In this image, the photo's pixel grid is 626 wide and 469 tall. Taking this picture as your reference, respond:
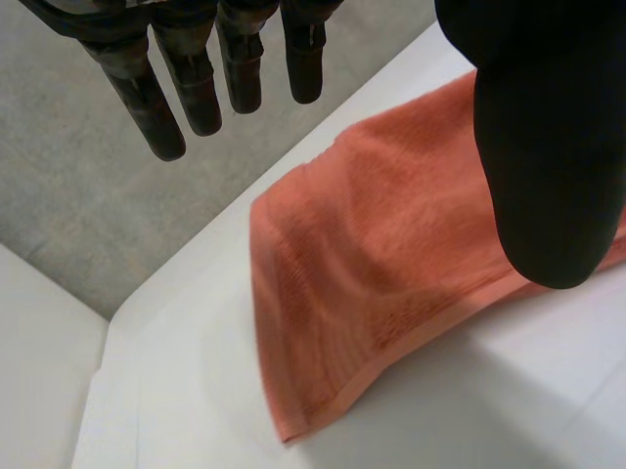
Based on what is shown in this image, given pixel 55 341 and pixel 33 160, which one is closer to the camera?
pixel 55 341

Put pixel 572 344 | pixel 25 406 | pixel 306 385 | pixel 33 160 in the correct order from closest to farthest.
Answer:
pixel 572 344
pixel 306 385
pixel 25 406
pixel 33 160

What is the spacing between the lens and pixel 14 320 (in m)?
0.409

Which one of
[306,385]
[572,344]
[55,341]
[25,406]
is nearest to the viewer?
[572,344]

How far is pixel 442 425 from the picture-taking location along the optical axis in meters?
0.155

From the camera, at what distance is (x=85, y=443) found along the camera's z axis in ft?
1.068

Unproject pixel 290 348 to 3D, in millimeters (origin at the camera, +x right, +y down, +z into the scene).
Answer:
(-14, 65, 226)

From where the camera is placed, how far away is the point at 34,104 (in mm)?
489

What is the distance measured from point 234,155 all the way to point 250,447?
47.1 cm

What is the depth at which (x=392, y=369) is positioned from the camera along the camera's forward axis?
19.0 cm

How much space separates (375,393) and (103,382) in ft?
1.098

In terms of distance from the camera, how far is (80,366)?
426mm

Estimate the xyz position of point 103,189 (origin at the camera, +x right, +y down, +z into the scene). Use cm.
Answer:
(-30.0, -7.0, 54.3)

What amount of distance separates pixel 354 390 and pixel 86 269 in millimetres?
515

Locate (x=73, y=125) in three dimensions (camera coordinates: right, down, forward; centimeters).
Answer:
(-32.2, -15.1, 51.0)

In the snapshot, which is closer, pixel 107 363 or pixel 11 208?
pixel 107 363

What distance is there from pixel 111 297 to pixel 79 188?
0.170 metres

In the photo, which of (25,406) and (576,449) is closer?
(576,449)

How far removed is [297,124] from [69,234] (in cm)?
37.7

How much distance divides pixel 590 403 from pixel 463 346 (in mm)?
52

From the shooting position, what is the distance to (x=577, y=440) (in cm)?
12.5

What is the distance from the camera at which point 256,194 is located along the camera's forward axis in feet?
1.834

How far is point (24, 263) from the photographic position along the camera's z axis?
1.684 feet
